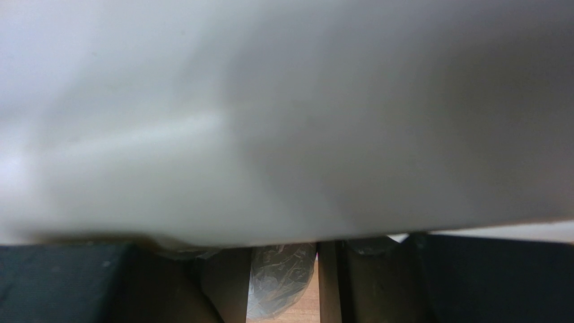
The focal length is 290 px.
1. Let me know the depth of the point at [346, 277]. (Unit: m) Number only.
0.066
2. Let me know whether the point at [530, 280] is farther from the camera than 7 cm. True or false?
False
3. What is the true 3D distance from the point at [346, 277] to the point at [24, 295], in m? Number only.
0.056
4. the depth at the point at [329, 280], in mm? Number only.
93
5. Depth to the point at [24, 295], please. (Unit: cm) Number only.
3.2
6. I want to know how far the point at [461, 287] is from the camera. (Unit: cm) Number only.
3.1
